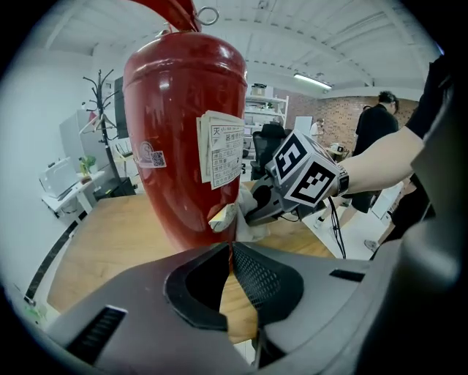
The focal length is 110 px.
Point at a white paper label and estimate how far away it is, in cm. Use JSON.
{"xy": [223, 150], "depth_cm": 8.9}
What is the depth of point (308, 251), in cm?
27.2
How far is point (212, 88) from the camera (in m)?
0.061
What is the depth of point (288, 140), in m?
0.146
